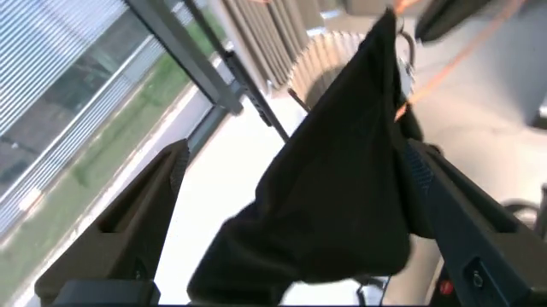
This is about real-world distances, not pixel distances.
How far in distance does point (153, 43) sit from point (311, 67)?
735 millimetres

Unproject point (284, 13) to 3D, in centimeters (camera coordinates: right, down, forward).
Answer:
(6.5, -72.3, 140.3)

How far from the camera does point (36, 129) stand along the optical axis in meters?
1.041

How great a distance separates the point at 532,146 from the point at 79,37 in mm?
1731

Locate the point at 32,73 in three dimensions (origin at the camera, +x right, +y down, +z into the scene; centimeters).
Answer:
(-84.1, -29.0, 97.2)

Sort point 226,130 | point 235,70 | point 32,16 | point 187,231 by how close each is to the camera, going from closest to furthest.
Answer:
point 235,70 → point 32,16 → point 187,231 → point 226,130

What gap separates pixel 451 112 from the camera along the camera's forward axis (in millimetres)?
1172

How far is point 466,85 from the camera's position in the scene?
3.949 feet

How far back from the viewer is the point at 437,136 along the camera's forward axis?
1146 mm

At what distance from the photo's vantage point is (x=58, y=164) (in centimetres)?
114.3

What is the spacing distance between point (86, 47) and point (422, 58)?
1473mm

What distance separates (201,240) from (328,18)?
1.468 m

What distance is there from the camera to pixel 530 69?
1145 millimetres

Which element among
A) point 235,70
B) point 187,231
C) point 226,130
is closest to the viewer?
point 235,70

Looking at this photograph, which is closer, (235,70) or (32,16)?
(235,70)

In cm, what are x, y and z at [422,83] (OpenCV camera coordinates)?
(69.7, -33.1, 127.5)

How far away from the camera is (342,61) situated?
1110mm

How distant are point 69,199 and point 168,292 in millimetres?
605

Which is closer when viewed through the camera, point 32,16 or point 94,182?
point 32,16

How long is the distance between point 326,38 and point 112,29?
0.852 m

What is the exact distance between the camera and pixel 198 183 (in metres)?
1.426

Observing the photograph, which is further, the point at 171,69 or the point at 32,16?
the point at 171,69

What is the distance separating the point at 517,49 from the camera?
1203 millimetres
